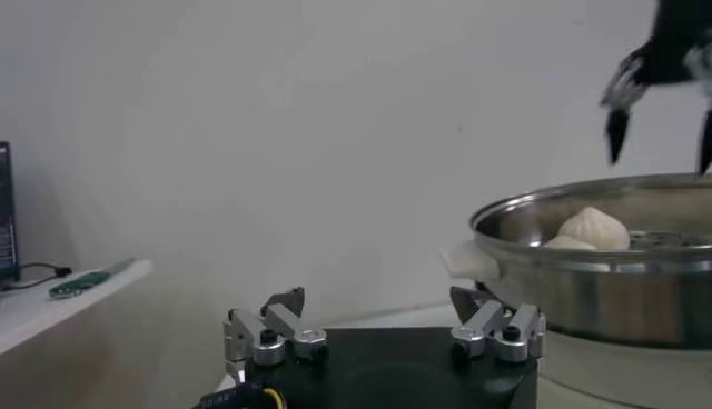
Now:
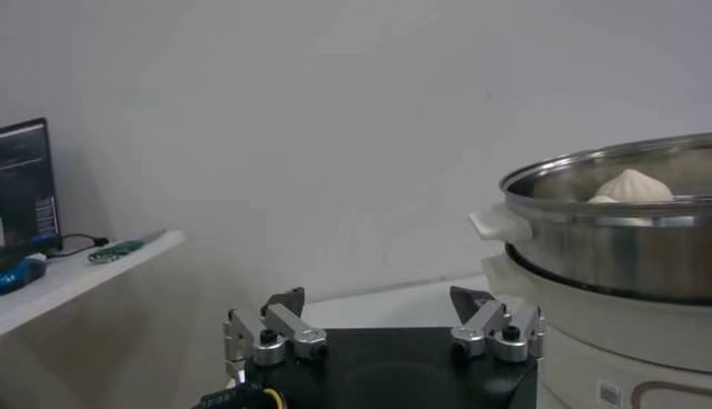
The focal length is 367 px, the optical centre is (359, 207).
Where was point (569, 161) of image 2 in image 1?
[533, 198]
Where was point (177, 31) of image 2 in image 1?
[153, 59]
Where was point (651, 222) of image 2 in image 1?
[608, 268]
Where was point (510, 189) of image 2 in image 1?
[478, 227]
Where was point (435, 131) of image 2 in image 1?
[409, 163]
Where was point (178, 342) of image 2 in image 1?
[144, 376]
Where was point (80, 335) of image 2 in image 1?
[34, 370]
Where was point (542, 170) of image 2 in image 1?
[509, 206]
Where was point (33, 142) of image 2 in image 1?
out of view
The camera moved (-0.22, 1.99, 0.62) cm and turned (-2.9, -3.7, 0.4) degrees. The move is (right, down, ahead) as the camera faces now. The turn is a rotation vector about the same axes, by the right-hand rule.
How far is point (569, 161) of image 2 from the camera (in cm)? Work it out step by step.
In image 1: (533, 198)
Lens distortion: small
Corrected for the turn = (533, 198) rotated by (2.9, 3.7, -0.4) degrees = (563, 177)
Parallax in y = 177 − 161 = 16 px
Pixels from centre = 177 − 207 = -30 px
Depth = (focal length × move down − pixels from centre × move ahead) ÷ parallax = (367 × 1.99 − (-30) × 0.62) ÷ 16 = (730.33 − (-18.6)) ÷ 16 = 748.93 ÷ 16 = 46.8 cm
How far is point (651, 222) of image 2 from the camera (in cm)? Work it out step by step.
In image 1: (608, 268)
Lens distortion: small
Corrected for the turn = (608, 268) rotated by (2.9, 3.7, -0.4) degrees = (643, 250)
Parallax in y = 250 − 222 = 28 px
Pixels from centre = 250 − 207 = 43 px
Depth = (focal length × move down − pixels from centre × move ahead) ÷ parallax = (367 × 1.99 − 43 × 0.62) ÷ 28 = (730.33 − 26.66) ÷ 28 = 703.67 ÷ 28 = 25.1 cm
